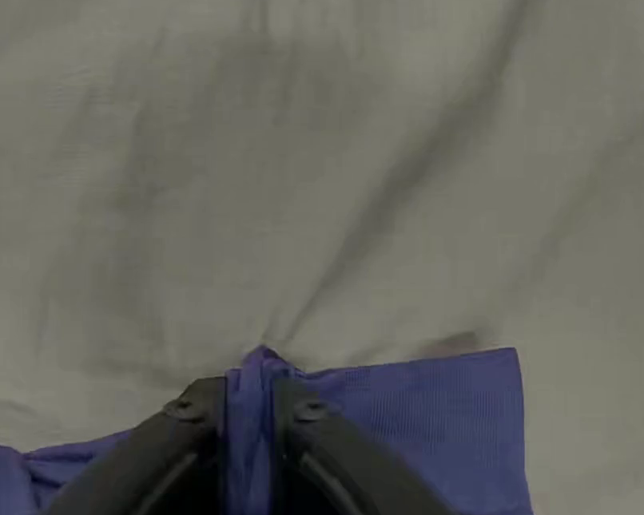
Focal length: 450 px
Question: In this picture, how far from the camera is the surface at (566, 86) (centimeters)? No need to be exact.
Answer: Around 17 centimetres.

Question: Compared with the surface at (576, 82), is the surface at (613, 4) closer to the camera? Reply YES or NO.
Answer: NO

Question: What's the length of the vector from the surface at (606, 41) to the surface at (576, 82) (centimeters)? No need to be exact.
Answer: Roughly 5 centimetres.

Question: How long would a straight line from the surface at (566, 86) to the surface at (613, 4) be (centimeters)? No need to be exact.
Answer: Close to 9 centimetres.

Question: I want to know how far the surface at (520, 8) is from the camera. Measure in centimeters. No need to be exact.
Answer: Approximately 17 centimetres.

